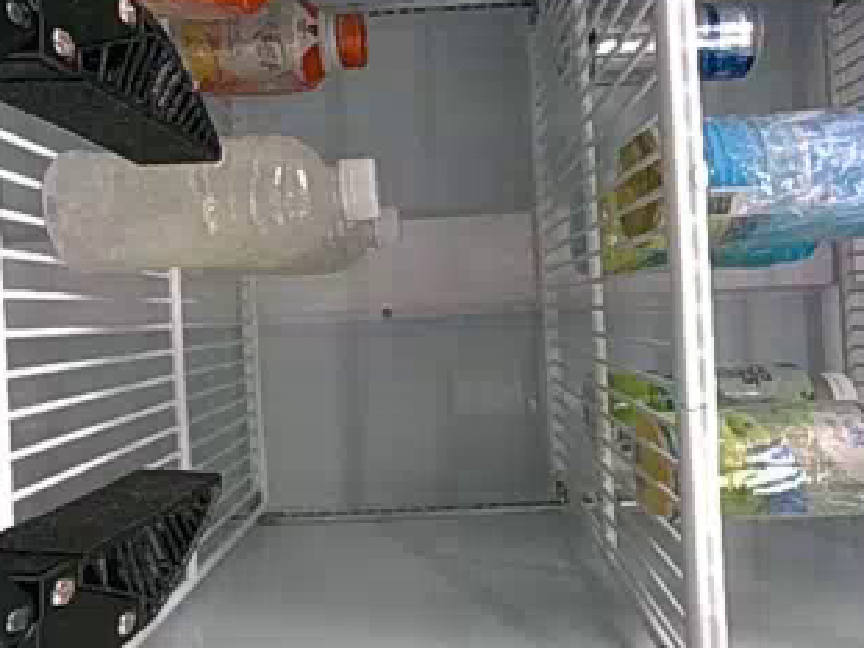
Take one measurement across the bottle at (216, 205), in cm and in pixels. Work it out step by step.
Real size ≈ 15.3 cm
Opposite edges: (45, 205), (376, 205)
Apparent size = 376 − 45 = 331 px
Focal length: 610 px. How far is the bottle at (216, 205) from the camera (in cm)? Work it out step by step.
Distance from the camera = focal length × real size ÷ apparent size = 610 × 15.3 ÷ 331 = 28.2 cm
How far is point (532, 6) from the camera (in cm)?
55.6
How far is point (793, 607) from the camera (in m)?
0.354
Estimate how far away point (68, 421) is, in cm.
48.4
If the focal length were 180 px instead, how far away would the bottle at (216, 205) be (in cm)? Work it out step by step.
Distance from the camera = focal length × real size ÷ apparent size = 180 × 15.3 ÷ 331 = 8.3 cm
